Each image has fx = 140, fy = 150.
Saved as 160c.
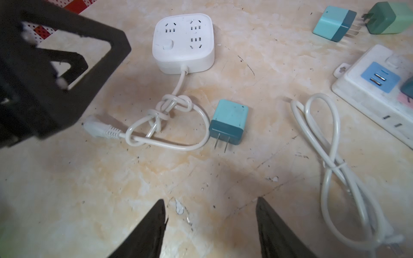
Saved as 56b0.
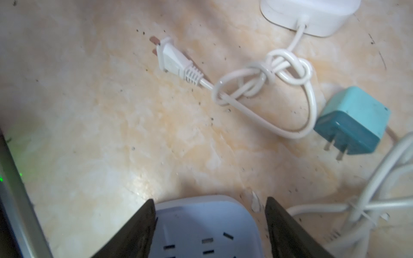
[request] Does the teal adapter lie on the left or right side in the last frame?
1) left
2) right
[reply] 2) right
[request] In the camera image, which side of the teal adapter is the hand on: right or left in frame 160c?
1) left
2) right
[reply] 1) left
